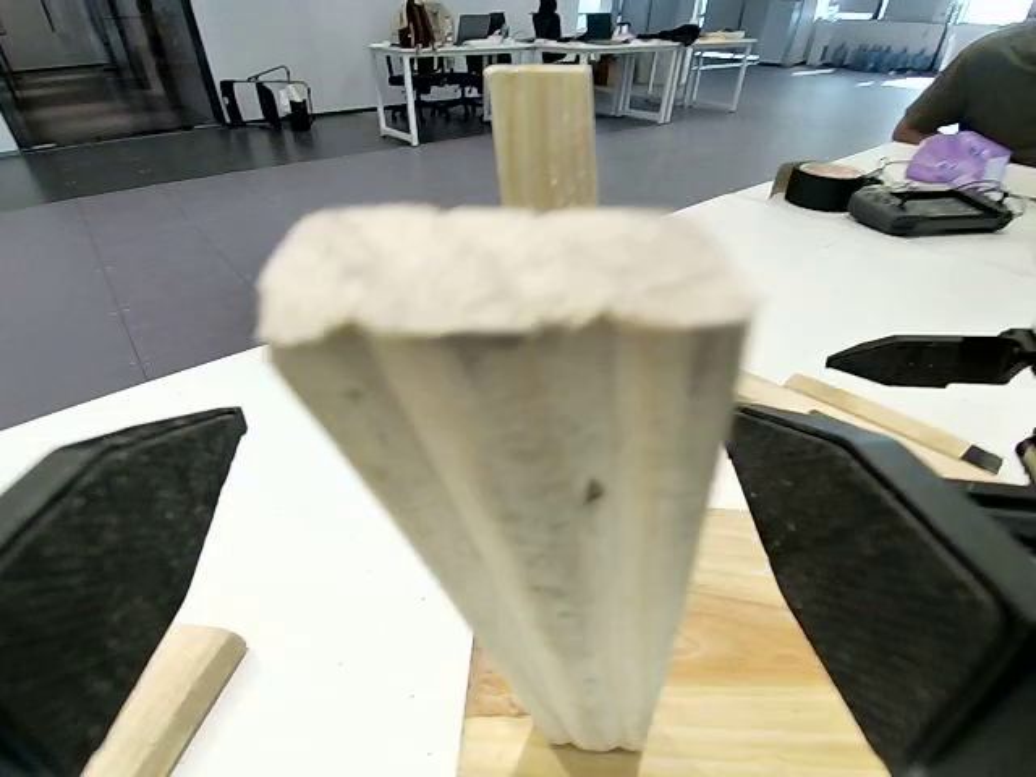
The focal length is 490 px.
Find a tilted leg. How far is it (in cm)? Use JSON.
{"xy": [520, 486], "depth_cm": 6.3}
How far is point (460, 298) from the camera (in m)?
0.058
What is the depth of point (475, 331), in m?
0.055
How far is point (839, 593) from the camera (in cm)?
6.5
